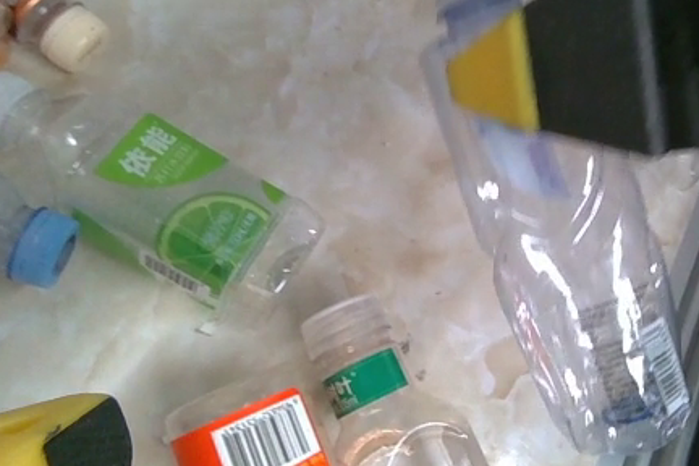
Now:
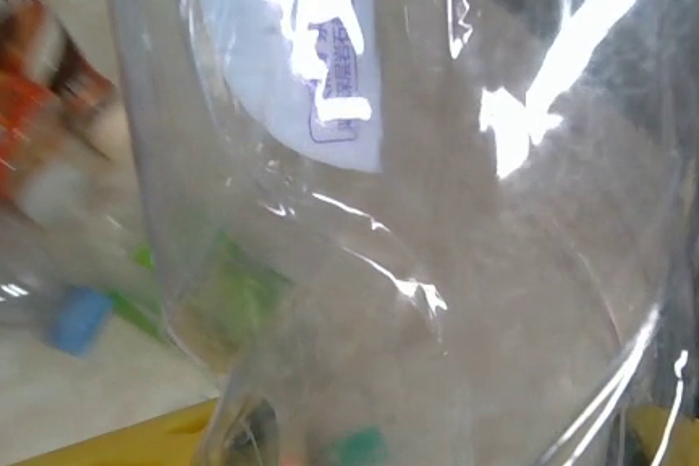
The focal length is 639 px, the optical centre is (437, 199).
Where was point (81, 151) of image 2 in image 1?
[35, 65]
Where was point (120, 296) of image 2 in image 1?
[89, 218]
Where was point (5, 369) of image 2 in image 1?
out of view
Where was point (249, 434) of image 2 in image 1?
on the gripper
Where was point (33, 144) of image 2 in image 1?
out of view
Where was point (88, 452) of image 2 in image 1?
on the gripper
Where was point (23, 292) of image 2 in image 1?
out of view
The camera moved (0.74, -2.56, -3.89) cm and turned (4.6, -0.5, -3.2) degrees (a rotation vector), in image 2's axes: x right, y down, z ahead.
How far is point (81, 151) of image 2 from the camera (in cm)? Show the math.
In image 1: (35, 65)
Lens distortion: small
Corrected for the turn = (35, 65) rotated by (-4.6, 0.5, 3.2) degrees = (55, 97)
Parallax in y = 97 - 151 = -54 px
Pixels from centre = 97 - 199 = -102 px
Depth = (focal length * move down - pixels from centre * move ahead) / parallax = (639 * (-2.56) - (-102) * (-3.89)) / (-54) = (-1635.84 - 396.78) / (-54) = -2032.62 / (-54) = 37.6 cm
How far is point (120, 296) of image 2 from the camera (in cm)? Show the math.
In image 1: (89, 218)
Lens distortion: small
Corrected for the turn = (89, 218) rotated by (-4.6, 0.5, 3.2) degrees = (93, 250)
Parallax in y = 250 - 296 = -46 px
Pixels from centre = 250 - 199 = 51 px
Depth = (focal length * move down - pixels from centre * move ahead) / parallax = (639 * (-2.56) - 51 * (-3.89)) / (-46) = (-1635.84 - (-198.39)) / (-46) = -1437.45 / (-46) = 31.2 cm
